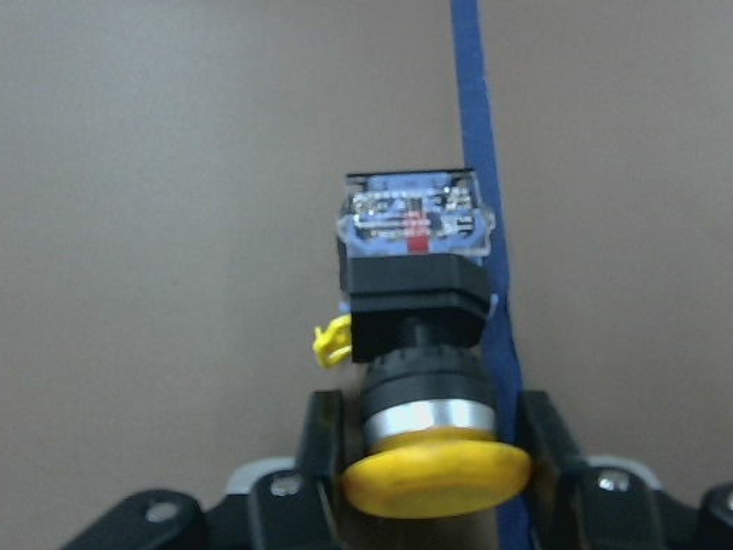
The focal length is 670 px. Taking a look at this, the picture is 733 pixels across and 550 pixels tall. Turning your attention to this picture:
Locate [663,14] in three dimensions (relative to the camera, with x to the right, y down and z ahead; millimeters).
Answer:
(105, -92, 232)

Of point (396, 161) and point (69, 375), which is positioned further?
point (396, 161)

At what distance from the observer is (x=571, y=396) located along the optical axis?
0.164m

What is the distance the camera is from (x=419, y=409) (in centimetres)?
13.2

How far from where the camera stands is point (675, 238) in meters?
0.187

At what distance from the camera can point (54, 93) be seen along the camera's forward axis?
0.211m

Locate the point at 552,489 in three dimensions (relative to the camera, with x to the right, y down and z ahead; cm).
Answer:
(3.3, 3.8, 11.7)

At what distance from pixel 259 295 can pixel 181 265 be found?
0.024 m

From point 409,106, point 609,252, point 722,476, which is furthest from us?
point 409,106

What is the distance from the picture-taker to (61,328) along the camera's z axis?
0.172m

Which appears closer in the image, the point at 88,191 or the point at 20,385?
the point at 20,385

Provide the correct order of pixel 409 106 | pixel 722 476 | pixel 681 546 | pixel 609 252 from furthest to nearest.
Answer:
1. pixel 409 106
2. pixel 609 252
3. pixel 722 476
4. pixel 681 546

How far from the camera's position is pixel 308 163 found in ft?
0.652

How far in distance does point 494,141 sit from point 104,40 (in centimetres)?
13.3

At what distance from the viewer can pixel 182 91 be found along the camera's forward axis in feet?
0.695

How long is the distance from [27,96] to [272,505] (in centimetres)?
16.6

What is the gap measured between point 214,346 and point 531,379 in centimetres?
8.1

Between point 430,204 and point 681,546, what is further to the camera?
point 430,204

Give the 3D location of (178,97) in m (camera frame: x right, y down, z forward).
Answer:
(-0.059, -0.056, 0.210)

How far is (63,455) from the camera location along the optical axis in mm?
157

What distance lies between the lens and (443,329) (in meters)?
0.145

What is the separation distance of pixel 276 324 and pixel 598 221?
0.095 meters

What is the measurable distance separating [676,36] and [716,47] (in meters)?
0.014
